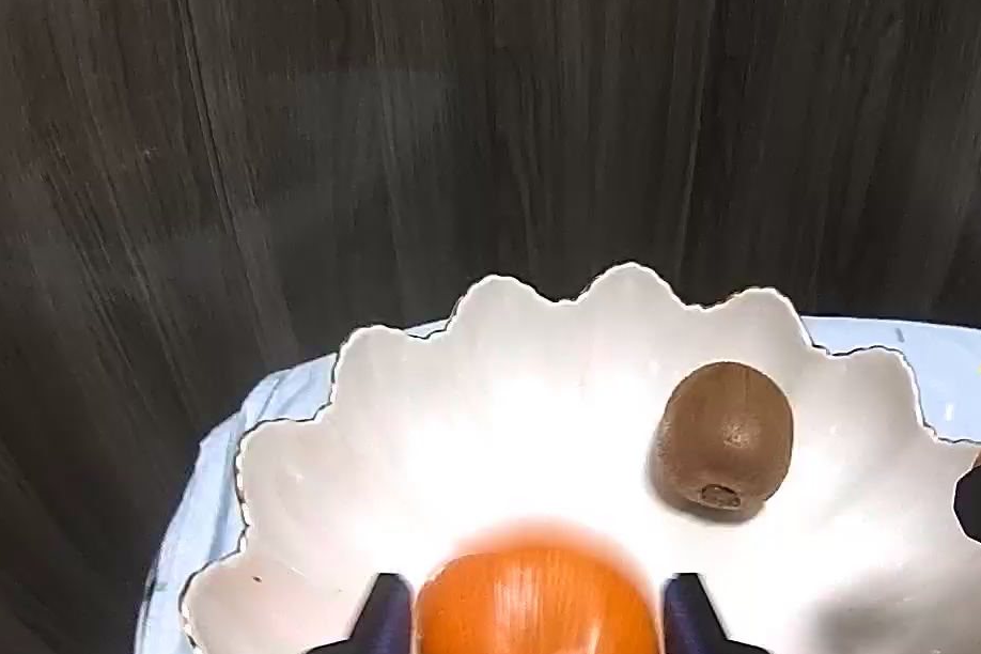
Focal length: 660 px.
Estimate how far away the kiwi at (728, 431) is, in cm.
26.2
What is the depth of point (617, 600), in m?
0.099
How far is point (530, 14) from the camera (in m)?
0.385
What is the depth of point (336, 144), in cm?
35.6
